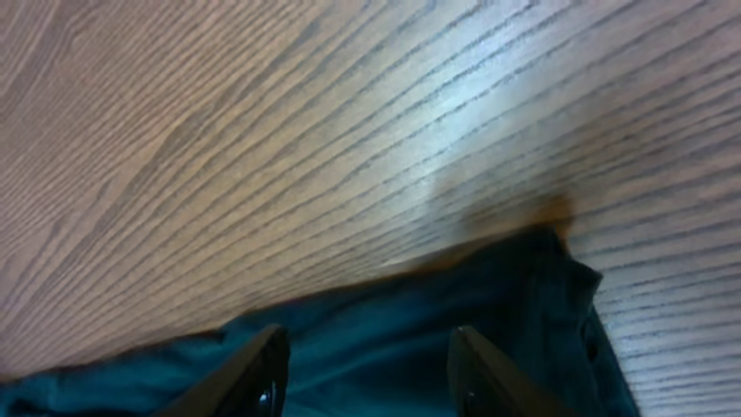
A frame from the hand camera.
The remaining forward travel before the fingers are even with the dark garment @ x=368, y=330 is 7.2 centimetres.
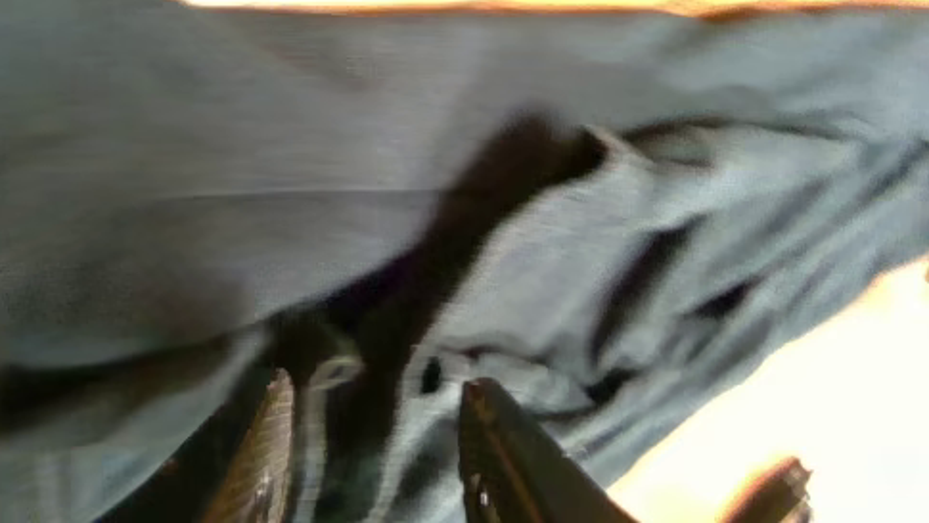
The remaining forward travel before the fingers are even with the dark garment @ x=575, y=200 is 8.0 centimetres.
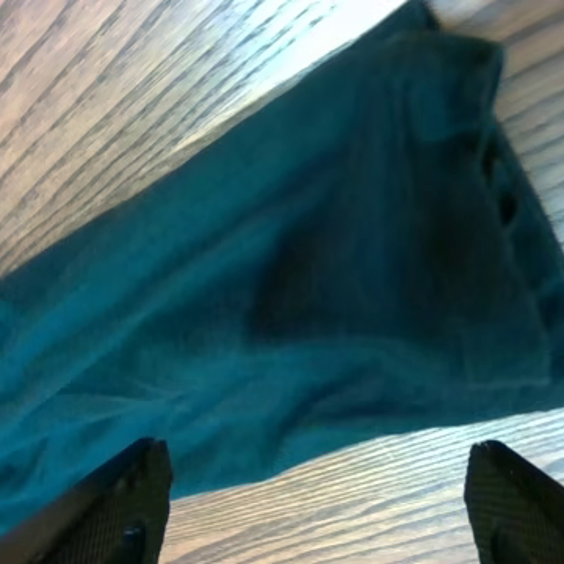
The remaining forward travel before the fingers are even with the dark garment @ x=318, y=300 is 6.7 centimetres.
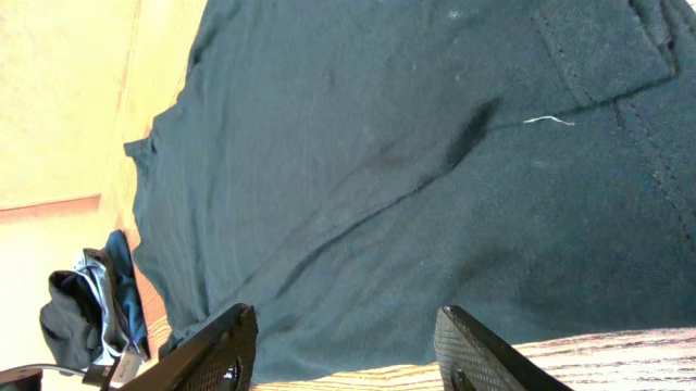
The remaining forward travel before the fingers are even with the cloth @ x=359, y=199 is 10.8 centimetres.
